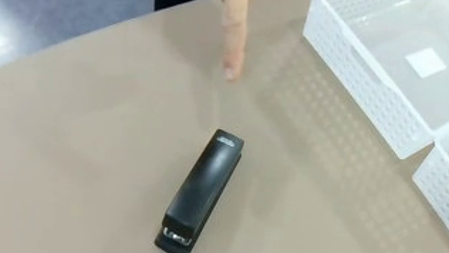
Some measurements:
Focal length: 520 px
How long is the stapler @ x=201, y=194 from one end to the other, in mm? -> 119mm
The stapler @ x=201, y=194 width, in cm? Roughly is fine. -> 3cm
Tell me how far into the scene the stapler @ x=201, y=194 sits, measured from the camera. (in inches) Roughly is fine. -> 17in
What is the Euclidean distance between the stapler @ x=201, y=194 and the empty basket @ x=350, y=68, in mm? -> 234mm
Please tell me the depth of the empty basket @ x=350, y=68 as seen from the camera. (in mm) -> 546mm
